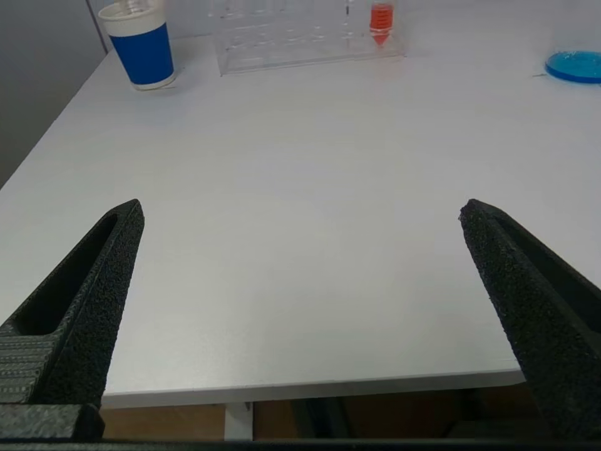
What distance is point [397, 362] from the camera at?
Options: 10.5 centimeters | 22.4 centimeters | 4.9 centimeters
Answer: 22.4 centimeters
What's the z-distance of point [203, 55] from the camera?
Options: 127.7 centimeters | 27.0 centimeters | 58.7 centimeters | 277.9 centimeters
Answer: 58.7 centimeters
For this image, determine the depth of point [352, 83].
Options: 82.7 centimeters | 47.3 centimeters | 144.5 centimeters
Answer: 47.3 centimeters
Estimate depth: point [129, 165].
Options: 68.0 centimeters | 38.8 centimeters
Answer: 38.8 centimeters
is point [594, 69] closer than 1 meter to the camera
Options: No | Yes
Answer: Yes
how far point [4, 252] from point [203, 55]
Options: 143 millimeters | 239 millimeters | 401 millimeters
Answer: 401 millimeters
